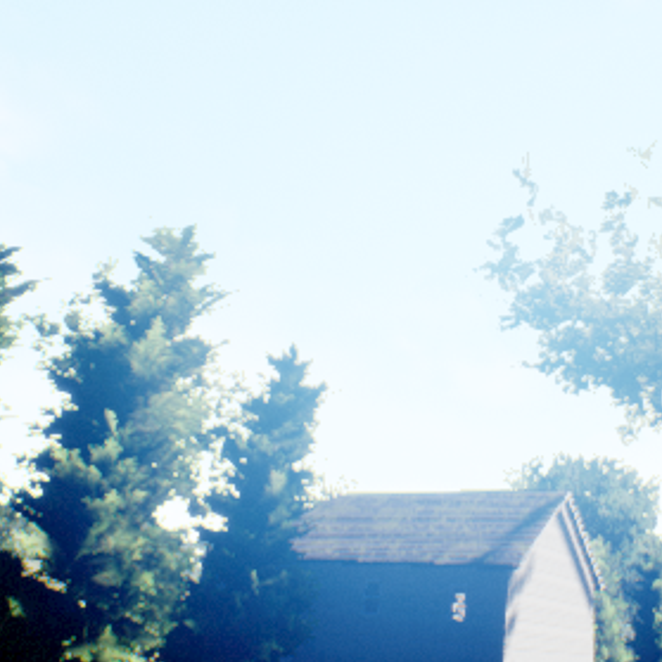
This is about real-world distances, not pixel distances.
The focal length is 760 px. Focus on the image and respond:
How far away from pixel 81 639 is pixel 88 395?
6233mm

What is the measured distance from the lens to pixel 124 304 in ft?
82.3

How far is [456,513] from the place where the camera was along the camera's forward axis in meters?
41.8

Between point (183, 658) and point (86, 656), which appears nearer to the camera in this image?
point (86, 656)

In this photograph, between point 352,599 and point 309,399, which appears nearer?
point 309,399

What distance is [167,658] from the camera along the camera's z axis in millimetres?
26964

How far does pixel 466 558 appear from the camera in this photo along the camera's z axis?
36.9 metres

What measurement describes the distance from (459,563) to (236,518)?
44.3 feet

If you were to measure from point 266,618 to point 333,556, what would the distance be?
16.0 metres

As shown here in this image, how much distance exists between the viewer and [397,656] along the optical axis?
3764cm

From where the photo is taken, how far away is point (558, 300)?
112 ft

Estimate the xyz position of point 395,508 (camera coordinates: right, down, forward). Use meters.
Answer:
(4.18, 10.18, 45.08)

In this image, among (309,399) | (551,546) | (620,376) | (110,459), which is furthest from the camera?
(551,546)

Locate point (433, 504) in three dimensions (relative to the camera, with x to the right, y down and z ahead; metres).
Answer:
(6.22, 9.79, 43.93)

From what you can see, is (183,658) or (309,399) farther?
(309,399)

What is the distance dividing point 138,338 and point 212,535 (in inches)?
305

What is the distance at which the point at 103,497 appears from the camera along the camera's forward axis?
2286 cm

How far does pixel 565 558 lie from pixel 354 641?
1144cm

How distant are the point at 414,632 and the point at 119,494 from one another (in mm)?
19956

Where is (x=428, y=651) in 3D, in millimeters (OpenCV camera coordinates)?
(4939, 14776, 36620)

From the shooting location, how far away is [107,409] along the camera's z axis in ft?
75.8

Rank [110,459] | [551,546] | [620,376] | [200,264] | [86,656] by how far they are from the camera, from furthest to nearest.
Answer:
1. [551,546]
2. [620,376]
3. [200,264]
4. [110,459]
5. [86,656]

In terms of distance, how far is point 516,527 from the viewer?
124 ft
